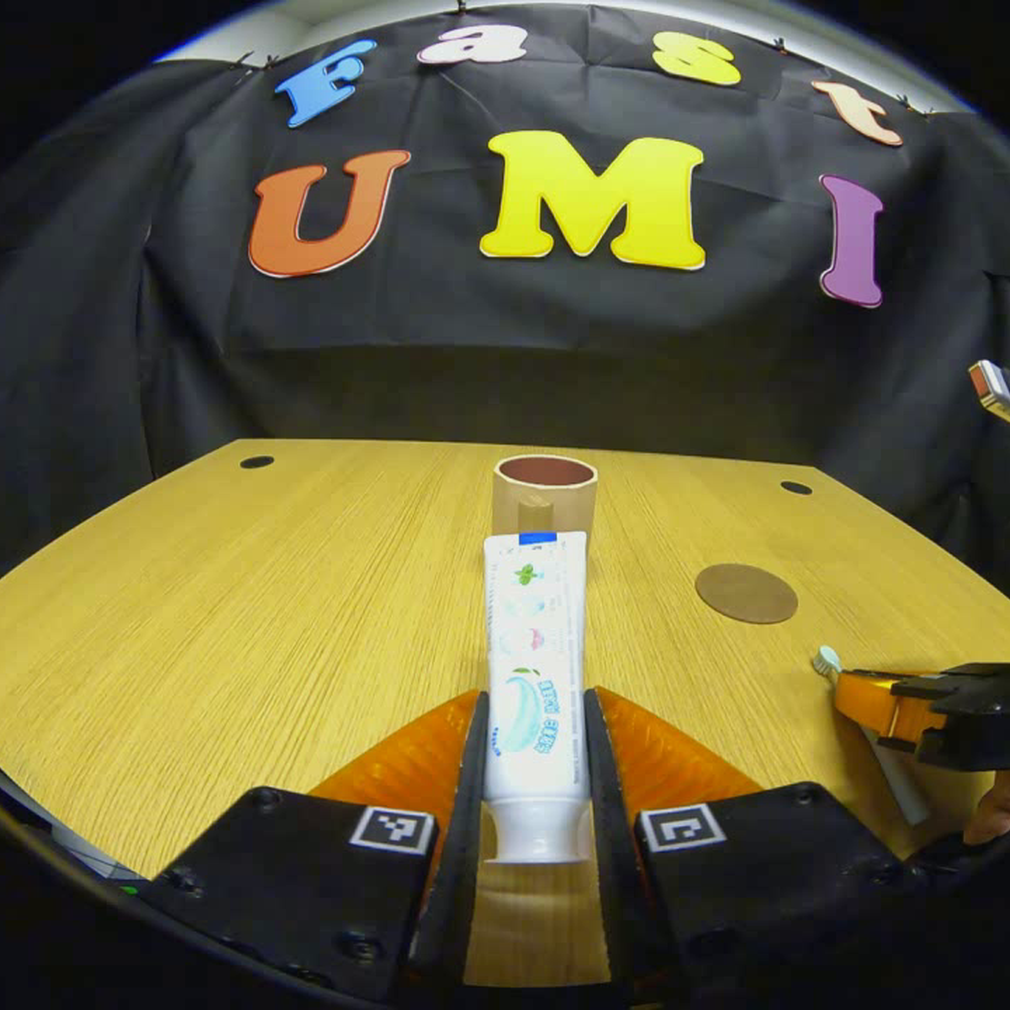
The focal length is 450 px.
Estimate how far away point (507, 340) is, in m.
0.586
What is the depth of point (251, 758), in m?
0.159
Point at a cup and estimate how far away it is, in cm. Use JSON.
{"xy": [560, 495], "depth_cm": 27.3}
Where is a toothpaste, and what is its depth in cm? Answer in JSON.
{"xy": [535, 780], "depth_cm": 10.3}
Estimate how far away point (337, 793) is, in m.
0.079
